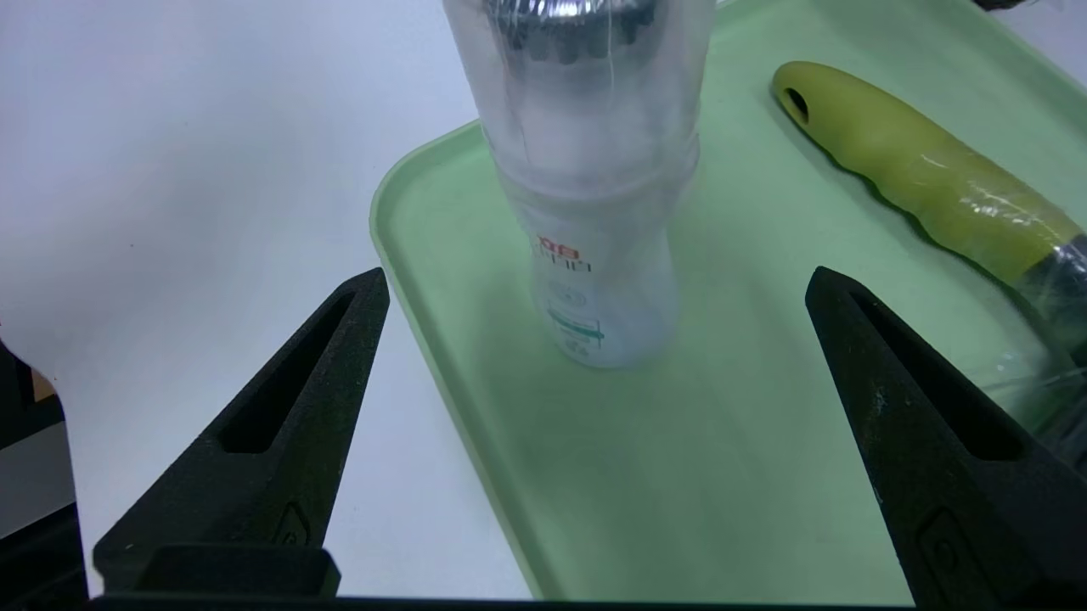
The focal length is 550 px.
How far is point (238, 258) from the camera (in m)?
0.239
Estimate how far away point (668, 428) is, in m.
0.191
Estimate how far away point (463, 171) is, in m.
0.241
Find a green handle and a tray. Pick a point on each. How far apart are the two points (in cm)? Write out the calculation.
Green handle: at (987, 217), depth: about 17.8 cm
Tray: at (669, 469), depth: about 18.6 cm
Difference in the image plane: about 13.3 cm
Depth difference = 18.6 - 17.8 = 0.8 cm
Distance = sqrt(difference in the image plane^2 + depth difference^2) = sqrt(13.3^2 + 0.8^2) = 13.3 cm
